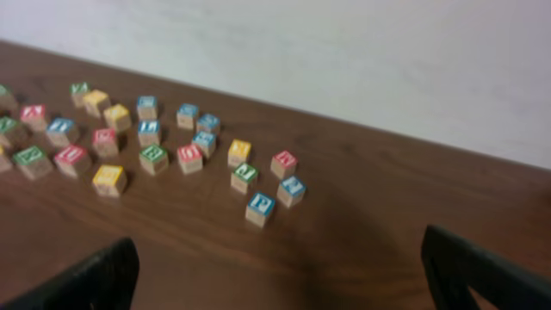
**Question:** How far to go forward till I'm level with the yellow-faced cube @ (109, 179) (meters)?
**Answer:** 0.255

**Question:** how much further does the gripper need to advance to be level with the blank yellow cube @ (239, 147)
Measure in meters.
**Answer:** 0.344

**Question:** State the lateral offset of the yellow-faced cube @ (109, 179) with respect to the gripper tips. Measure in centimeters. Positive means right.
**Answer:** -22.3

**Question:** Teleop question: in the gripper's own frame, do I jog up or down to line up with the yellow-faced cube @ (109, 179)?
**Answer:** down

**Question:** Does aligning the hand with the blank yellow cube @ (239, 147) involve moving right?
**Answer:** no

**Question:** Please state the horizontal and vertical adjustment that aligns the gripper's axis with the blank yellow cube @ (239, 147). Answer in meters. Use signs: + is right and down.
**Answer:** [-0.056, 0.108]

